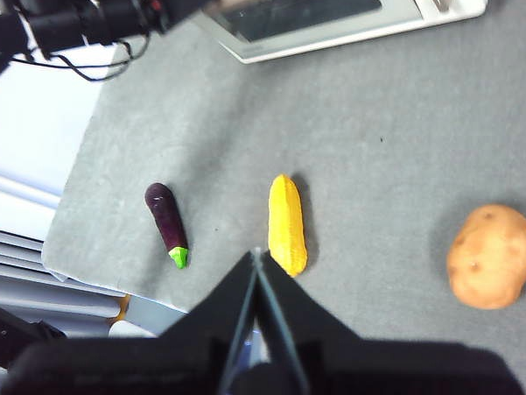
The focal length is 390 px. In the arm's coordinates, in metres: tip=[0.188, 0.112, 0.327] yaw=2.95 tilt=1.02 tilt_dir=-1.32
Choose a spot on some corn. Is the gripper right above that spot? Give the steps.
Corn: at (288, 224)
Going straight down, the gripper lands at: (456, 354)
Error right in the image ≈ -0.151 m
Error up in the image ≈ 0.149 m
Image right, in the arm's axes = (cos(yaw), sin(yaw)) = (cos(2.95), sin(2.95)) = (-0.982, 0.190)
Image up, in the arm's axes = (-sin(yaw), cos(yaw)) = (-0.190, -0.982)
Move = error right × image right + error up × image up = -0.151 × (-0.982, 0.190) + 0.149 × (-0.190, -0.982) = (0.120, -0.175) m
New position = tip + move = (0.188, 0.112) + (0.120, -0.175) = (0.308, -0.063) m
Length of the move = √(0.120² + (-0.175)²) = 0.212 m
Lined up (within 0.02 m)? 0.212 ≥ 0.02, so no
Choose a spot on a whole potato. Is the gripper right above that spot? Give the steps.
Whole potato: at (490, 257)
Going straight down, the gripper lands at: (456, 354)
Error right in the image ≈ 0.052 m
Error up in the image ≈ 0.066 m
Image right, in the arm's axes = (cos(yaw), sin(yaw)) = (cos(2.95), sin(2.95)) = (-0.982, 0.190)
Image up, in the arm's axes = (-sin(yaw), cos(yaw)) = (-0.190, -0.982)
Move = error right × image right + error up × image up = 0.052 × (-0.982, 0.190) + 0.066 × (-0.190, -0.982) = (-0.064, -0.055) m
New position = tip + move = (0.188, 0.112) + (-0.064, -0.055) = (0.124, 0.057) m
Length of the move = √((-0.064)² + (-0.055)²) = 0.084 m
Lined up (within 0.02 m)? 0.084 ≥ 0.02, so no
